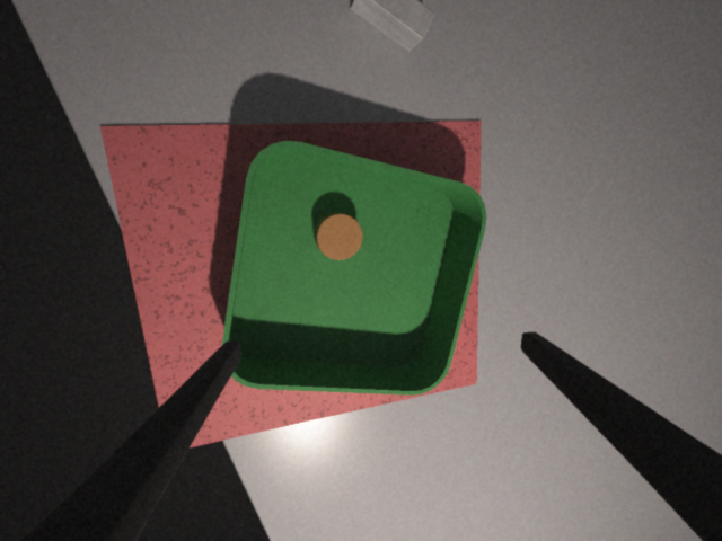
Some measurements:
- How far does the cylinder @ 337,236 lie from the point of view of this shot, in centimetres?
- 37.4 cm
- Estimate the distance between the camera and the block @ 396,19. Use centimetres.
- 34.0 cm
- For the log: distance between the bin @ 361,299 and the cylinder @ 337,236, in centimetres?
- 8.7 cm
